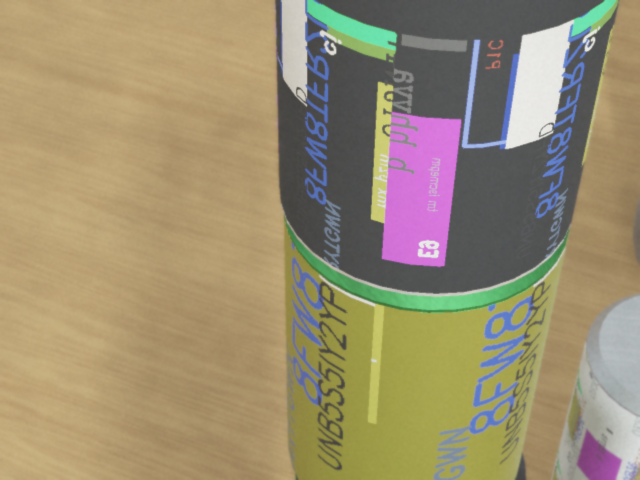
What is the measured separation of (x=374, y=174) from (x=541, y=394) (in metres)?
0.35

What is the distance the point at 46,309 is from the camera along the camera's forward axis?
62.1 centimetres

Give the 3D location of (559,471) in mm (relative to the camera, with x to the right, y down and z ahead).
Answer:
(99, 96, 497)

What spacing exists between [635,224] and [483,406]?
1.205 feet

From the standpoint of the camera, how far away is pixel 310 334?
1.030ft

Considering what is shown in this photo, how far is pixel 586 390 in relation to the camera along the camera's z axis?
452 millimetres

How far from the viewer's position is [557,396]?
583 millimetres

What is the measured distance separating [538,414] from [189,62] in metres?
0.34

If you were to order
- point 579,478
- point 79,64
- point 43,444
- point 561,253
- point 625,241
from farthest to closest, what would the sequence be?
point 79,64 > point 625,241 > point 43,444 > point 579,478 > point 561,253

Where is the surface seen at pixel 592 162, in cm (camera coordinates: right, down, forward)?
(16.0, -4.6, 70.7)

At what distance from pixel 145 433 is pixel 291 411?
22.7 cm

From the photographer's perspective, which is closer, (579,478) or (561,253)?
(561,253)

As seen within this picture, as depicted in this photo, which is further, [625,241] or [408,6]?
[625,241]

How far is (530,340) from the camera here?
31.1 centimetres

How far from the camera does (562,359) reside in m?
0.60

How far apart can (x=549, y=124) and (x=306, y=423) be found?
0.433ft

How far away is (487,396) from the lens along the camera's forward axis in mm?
314

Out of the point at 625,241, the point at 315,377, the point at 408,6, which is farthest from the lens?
the point at 625,241

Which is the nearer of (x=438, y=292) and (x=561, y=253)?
(x=438, y=292)

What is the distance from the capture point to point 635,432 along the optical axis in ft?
1.43

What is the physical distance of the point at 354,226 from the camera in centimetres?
26.9

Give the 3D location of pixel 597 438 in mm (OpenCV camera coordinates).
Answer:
(105, 75, 454)
